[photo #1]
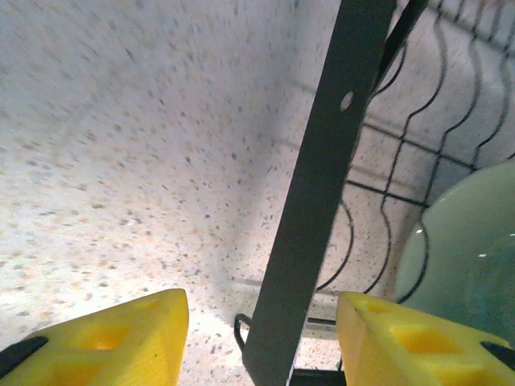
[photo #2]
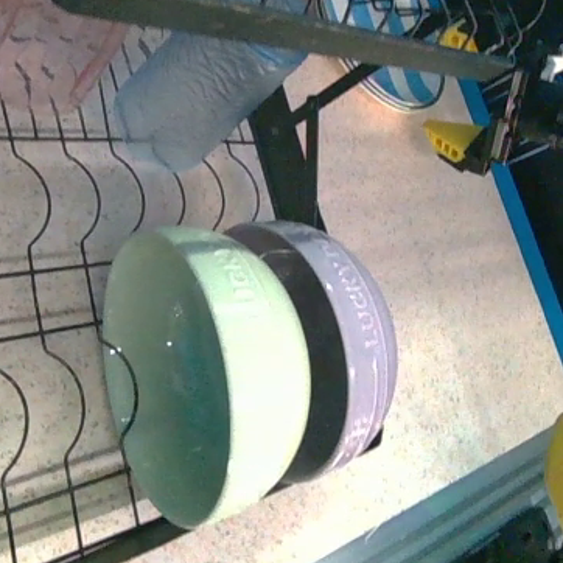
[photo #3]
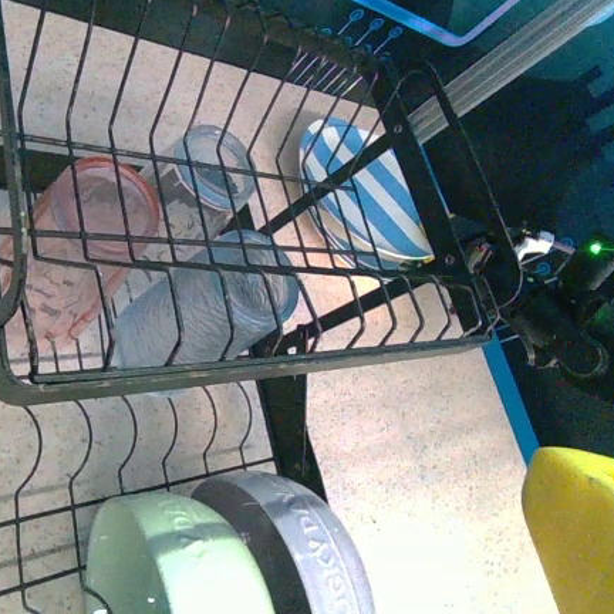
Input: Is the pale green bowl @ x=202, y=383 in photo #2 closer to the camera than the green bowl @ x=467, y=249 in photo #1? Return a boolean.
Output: False
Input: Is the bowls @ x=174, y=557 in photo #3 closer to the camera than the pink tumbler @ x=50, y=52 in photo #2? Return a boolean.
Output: True
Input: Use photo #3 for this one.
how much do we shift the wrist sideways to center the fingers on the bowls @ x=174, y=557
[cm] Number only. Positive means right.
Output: -3.2
